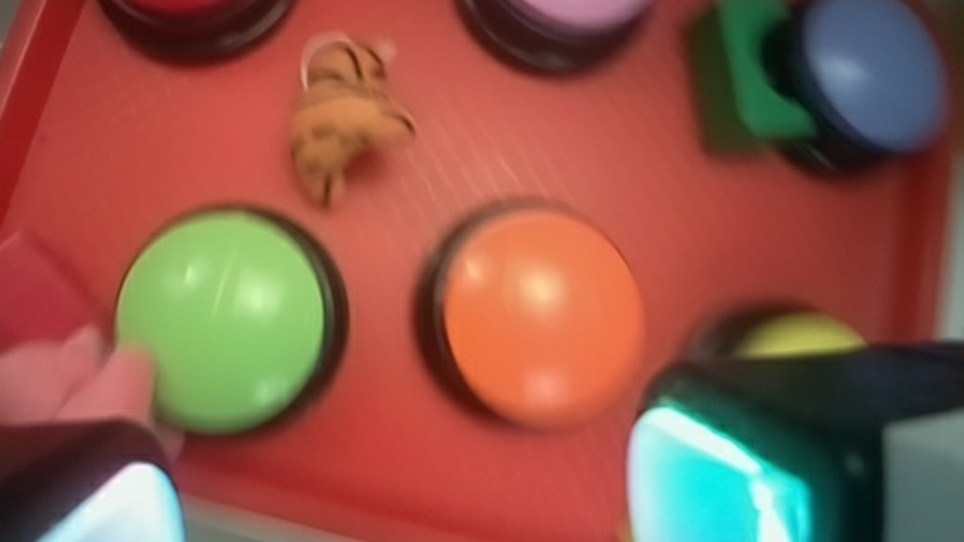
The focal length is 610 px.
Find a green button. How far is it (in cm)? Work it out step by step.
Location: (225, 295)
Edge pixels: (175, 225), (279, 410)
Apparent size = sqrt((279 - 175)^2 + (410 - 225)^2) = 212 px
Actual size: about 7.4 cm
Distance = focal length * actual size / apparent size = 610 * 7.4 / 212 = 21.3 cm
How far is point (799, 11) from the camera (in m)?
0.24
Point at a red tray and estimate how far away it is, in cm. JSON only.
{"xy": [102, 141], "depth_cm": 24.1}
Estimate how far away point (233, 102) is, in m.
0.25
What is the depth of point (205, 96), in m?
0.25
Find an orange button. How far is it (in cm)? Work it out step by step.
Location: (540, 306)
Edge pixels: (491, 216), (590, 416)
Apparent size = sqrt((590 - 491)^2 + (416 - 216)^2) = 223 px
Actual size: about 8.0 cm
Distance = focal length * actual size / apparent size = 610 * 8.0 / 223 = 21.9 cm
